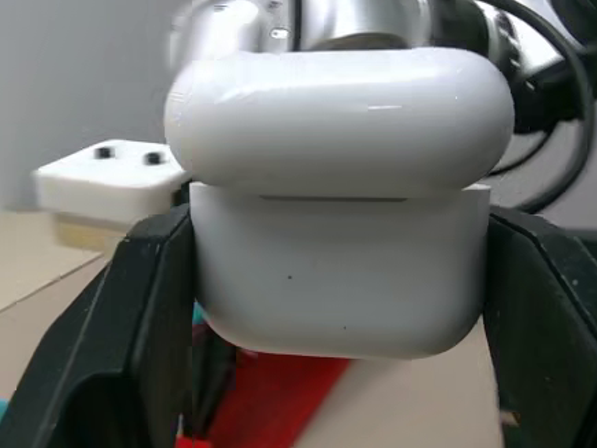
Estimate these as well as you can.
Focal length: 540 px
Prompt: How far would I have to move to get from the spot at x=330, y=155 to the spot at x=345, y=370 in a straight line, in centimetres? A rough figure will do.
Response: 23 cm

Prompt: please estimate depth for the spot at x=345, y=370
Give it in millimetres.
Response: 290 mm

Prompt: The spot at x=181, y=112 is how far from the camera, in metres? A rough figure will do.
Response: 0.08 m

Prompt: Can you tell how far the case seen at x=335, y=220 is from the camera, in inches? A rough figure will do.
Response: 3 in

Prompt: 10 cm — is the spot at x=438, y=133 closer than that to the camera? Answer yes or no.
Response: Yes

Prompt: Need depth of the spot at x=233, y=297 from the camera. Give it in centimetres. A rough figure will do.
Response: 9 cm

